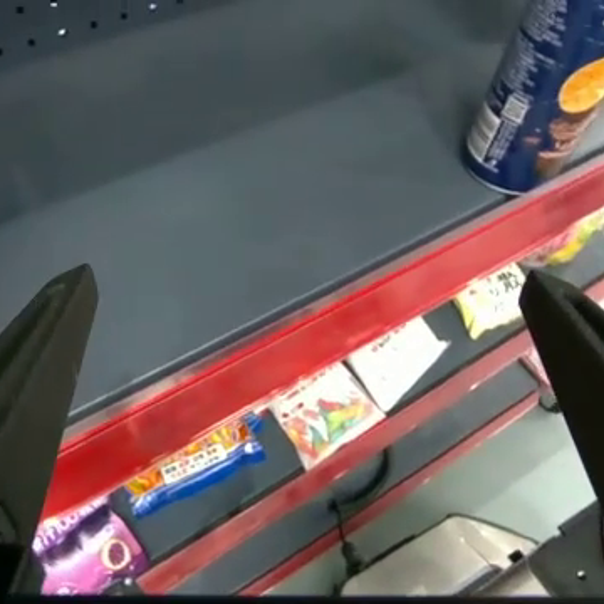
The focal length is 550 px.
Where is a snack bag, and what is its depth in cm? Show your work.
Location: (207, 462)
Opposite edges: (132, 497), (253, 436)
Apparent span = sqrt((253 - 132)**2 + (497 - 436)**2) = 136 px
Real span ~ 15.6 cm
Depth = focal length * real span / apparent span = 550 * 15.6 / 136 = 63.1 cm
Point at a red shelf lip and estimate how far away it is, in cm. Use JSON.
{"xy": [292, 564], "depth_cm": 102.6}
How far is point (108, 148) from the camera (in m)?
0.377
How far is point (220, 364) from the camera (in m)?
0.292
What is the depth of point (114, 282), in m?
0.316
